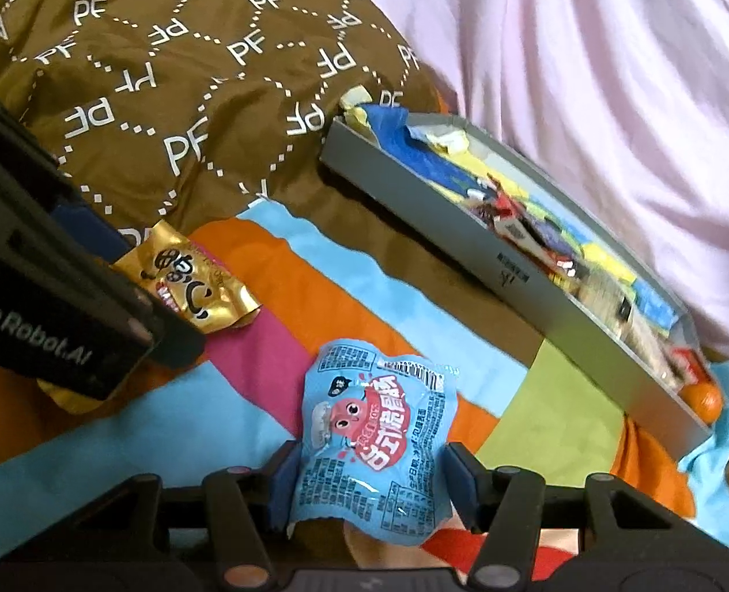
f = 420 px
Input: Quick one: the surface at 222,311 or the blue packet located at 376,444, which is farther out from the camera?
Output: Looks like the surface at 222,311.
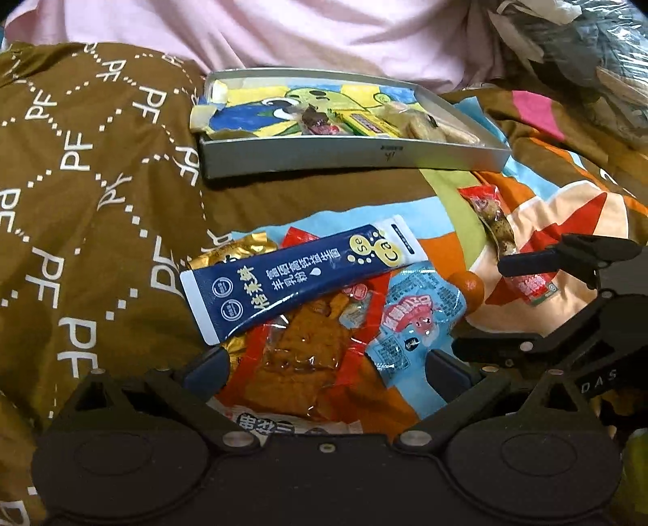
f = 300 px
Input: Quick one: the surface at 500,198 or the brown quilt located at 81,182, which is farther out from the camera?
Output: Looks like the surface at 500,198.
